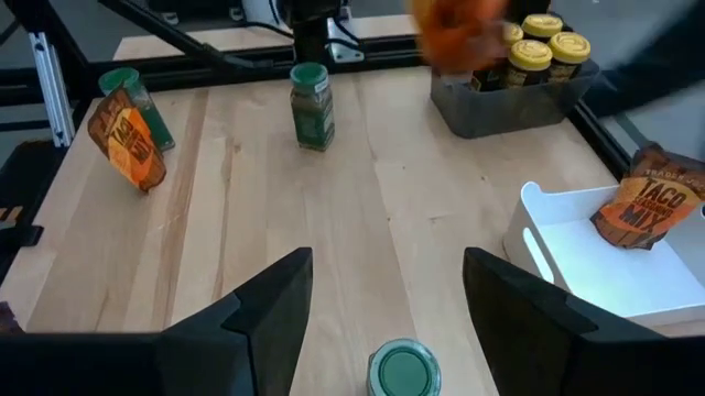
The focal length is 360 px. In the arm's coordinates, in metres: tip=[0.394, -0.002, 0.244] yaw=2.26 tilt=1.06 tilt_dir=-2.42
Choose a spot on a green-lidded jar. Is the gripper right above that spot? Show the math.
Green-lidded jar: pixel (404, 370)
Spot straight below the gripper: (386, 378)
Gap right in the picture ≈ 0.012 m
Gap up in the picture ≈ 0.005 m
Picture right, in the arm's axes = (cos(yaw), sin(yaw)) = (cos(2.26), sin(2.26)) = (-0.636, 0.772)
Picture up, in the arm's axes = (-sin(yaw), cos(yaw)) = (-0.772, -0.636)
Move = gap right × picture right + gap up × picture up = 0.012 × (-0.636, 0.772) + 0.005 × (-0.772, -0.636) = (-0.011, 0.006) m
New position = tip + move = (0.394, -0.002) + (-0.011, 0.006) = (0.383, 0.004) m
Distance to move = √((-0.011)² + 0.006²) = 0.013 m
Lined up (within 0.02 m)? 0.013 < 0.02, so yes
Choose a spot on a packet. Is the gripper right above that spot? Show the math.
Packet: pixel (659, 196)
Spot straight below the gripper: (386, 378)
Gap right in the picture ≈ 0.269 m
Gap up in the picture ≈ 0.163 m
Picture right, in the arm's axes = (cos(yaw), sin(yaw)) = (cos(2.26), sin(2.26)) = (-0.636, 0.772)
Picture up, in the arm's axes = (-sin(yaw), cos(yaw)) = (-0.772, -0.636)
Move = gap right × picture right + gap up × picture up = 0.269 × (-0.636, 0.772) + 0.163 × (-0.772, -0.636) = (-0.297, 0.104) m
New position = tip + move = (0.394, -0.002) + (-0.297, 0.104) = (0.097, 0.102) m
Distance to move = √((-0.297)² + 0.104²) = 0.315 m
Lined up (within 0.02 m)? 0.315 ≥ 0.02, so no
